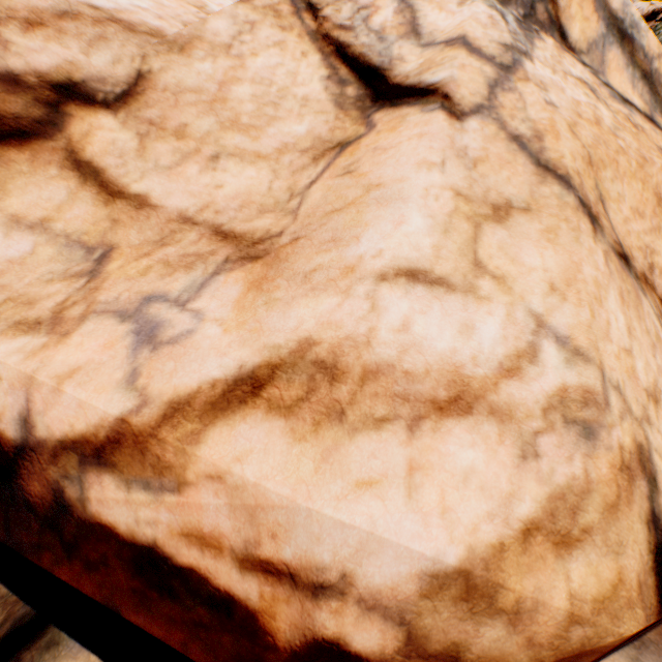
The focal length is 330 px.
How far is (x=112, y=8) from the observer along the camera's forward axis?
3.44 meters

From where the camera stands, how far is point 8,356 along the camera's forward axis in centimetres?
216

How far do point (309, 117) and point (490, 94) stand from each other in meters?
1.92

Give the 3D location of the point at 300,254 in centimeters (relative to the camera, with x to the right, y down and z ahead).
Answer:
(-25, -62, 271)

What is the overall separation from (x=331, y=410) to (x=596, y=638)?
5.84 ft

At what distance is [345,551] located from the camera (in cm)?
165

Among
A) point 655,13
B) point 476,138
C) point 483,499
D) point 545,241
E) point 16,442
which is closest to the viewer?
point 483,499

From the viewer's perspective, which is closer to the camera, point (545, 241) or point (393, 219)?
point (393, 219)

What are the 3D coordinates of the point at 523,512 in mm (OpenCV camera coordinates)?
(1053, 991, 1807)

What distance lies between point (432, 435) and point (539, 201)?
242 cm

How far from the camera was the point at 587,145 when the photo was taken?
12.0 feet

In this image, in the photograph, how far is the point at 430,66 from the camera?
3.74 metres

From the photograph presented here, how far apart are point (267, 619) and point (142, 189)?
3.41 m

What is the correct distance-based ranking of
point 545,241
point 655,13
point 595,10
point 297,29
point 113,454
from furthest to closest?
point 655,13, point 595,10, point 297,29, point 545,241, point 113,454

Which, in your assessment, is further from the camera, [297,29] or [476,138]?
[297,29]

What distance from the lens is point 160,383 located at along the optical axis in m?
2.03

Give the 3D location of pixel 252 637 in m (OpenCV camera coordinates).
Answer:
(-0.45, 1.75, 1.89)

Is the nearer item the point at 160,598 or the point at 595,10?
the point at 160,598

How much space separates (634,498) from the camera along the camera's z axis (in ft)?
6.78

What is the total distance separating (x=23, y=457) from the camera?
2158mm

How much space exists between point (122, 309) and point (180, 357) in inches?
27.0

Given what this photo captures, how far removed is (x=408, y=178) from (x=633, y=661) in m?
4.24

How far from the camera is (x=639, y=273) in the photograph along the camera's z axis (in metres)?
3.55
